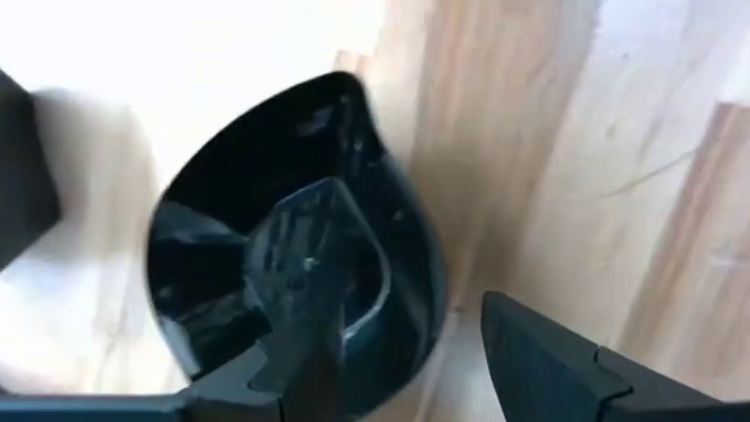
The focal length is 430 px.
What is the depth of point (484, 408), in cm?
14.7
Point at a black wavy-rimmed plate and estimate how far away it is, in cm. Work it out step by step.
Pixel: (292, 241)
Edges: (163, 332), (419, 206)
Size in the image = sqrt((419 - 163)**2 + (332 - 206)**2) = 285 px
Physical size ~ 7.5 cm
Depth = focal length * physical size / size in the image = 430 * 7.5 / 285 = 11.3 cm
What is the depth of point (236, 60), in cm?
15.4
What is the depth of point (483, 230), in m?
0.137
